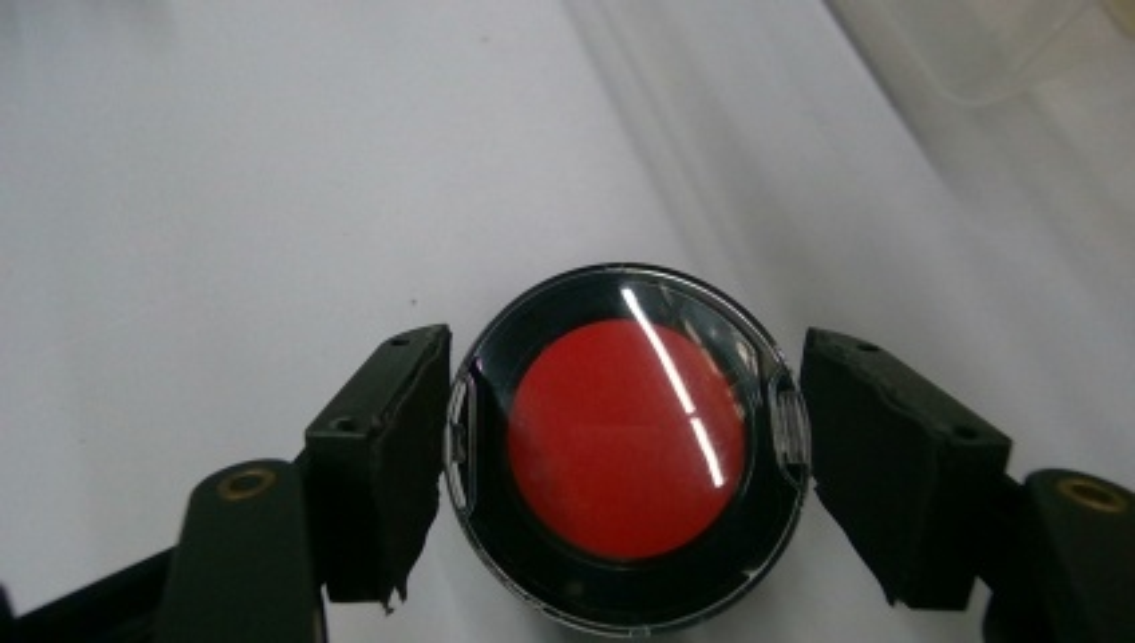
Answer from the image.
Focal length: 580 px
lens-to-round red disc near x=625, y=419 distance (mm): 84
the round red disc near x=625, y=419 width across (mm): 34
